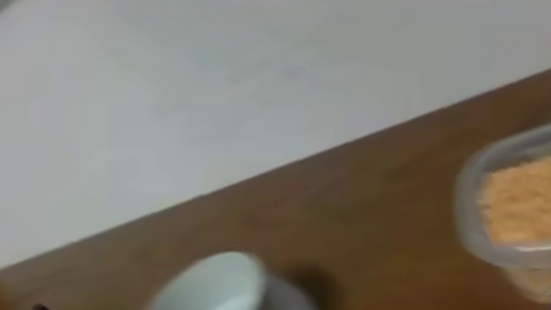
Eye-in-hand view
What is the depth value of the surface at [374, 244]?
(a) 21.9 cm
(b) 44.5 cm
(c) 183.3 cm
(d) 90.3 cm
b
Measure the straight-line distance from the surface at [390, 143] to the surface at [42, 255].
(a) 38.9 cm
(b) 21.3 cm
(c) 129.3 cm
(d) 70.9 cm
d
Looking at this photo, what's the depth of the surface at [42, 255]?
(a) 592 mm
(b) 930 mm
b
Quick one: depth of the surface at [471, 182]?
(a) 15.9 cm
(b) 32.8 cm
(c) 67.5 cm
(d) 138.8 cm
b
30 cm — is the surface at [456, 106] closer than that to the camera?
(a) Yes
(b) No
b
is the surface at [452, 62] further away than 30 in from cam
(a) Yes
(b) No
b
